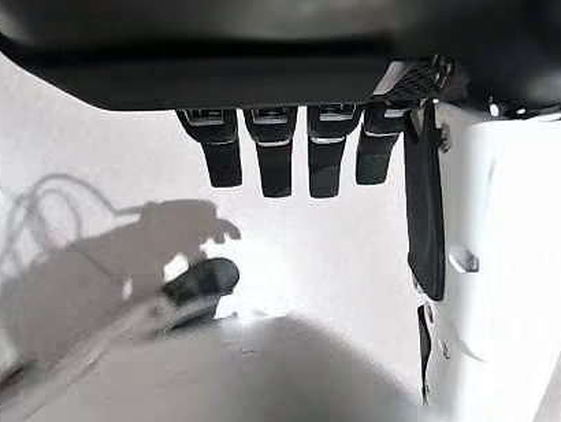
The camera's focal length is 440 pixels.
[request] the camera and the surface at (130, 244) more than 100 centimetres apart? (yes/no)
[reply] No
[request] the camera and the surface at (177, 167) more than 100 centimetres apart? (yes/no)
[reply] No
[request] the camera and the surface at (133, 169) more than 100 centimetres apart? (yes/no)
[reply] No
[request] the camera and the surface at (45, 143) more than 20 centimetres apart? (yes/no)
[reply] Yes
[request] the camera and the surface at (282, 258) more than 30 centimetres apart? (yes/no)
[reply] Yes
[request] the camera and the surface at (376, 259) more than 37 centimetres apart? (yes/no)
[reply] Yes
